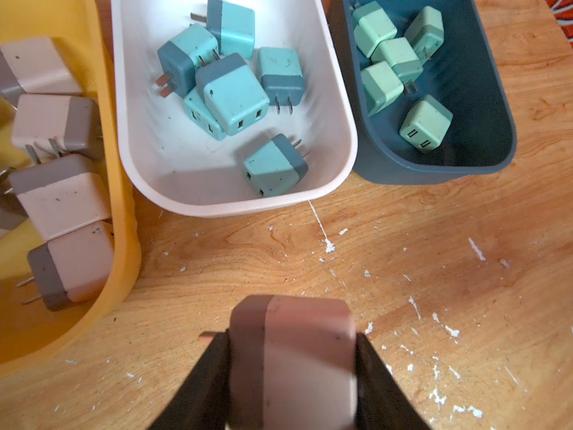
Judging by depth only, is pixel (x=482, y=273) nearer to the viewer than pixel (x=14, y=73)? No
Judging by depth only, is pixel (x=259, y=232) nearer to the viewer than pixel (x=527, y=309)? Yes
Judging by depth only, is pixel (x=200, y=106) nearer to the viewer than pixel (x=497, y=23)? Yes
How far does the camera sit from pixel (x=360, y=103) (mm)? 191 millimetres
